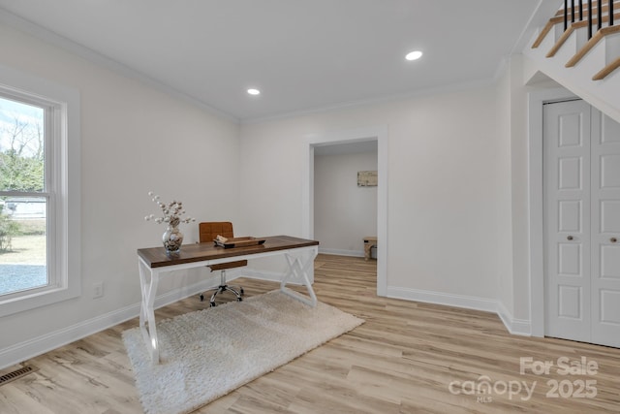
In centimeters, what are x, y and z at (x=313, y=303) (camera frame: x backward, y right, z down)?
(-291, 4, 108)

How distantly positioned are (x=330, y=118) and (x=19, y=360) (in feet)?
12.5

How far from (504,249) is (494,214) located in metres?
0.42

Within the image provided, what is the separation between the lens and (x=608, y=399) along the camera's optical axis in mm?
1542

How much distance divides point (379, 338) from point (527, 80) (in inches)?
102

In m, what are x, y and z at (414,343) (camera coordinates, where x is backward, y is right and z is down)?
(-2.18, 0.87, 1.14)

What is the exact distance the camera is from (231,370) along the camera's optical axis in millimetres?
1802

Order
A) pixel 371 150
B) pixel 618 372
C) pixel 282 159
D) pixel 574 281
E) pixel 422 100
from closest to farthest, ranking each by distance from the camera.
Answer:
pixel 618 372 → pixel 574 281 → pixel 422 100 → pixel 282 159 → pixel 371 150

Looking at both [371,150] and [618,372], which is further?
[371,150]

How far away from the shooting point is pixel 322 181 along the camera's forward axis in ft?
21.8

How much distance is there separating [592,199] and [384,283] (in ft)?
6.87

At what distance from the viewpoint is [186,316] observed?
2668 mm

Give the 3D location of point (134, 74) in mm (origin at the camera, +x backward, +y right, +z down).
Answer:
(-2703, -1826, -1378)

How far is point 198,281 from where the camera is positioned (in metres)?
3.48

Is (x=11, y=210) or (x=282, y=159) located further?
(x=282, y=159)

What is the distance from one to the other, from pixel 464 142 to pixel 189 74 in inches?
123

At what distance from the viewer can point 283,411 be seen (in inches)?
57.8

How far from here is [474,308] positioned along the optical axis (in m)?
2.90

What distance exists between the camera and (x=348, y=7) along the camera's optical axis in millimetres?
1829

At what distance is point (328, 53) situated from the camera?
2391 mm

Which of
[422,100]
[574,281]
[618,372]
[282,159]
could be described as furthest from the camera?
[282,159]

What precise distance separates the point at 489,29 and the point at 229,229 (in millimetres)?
3437

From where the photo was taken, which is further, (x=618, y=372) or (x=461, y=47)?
(x=461, y=47)
